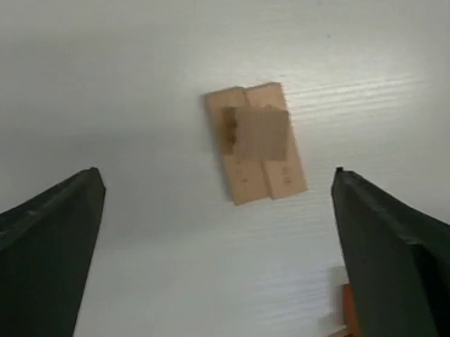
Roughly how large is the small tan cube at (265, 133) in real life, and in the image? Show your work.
True size ≈ 3.3 cm
Edges: (234, 132), (288, 135)
Apparent size = √((288 - 234)² + (135 - 132)²) = 54 px
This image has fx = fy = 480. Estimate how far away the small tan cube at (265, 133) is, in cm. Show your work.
Distance = focal length · true size / apparent size = 480 · 3.3 / 54 = 29.3 cm
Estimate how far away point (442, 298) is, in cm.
7.1
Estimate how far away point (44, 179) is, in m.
0.311
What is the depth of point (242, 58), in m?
0.323
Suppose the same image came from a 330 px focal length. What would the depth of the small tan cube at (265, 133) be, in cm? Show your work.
Distance = focal length · true size / apparent size = 330 · 3.3 / 54 = 20.2 cm
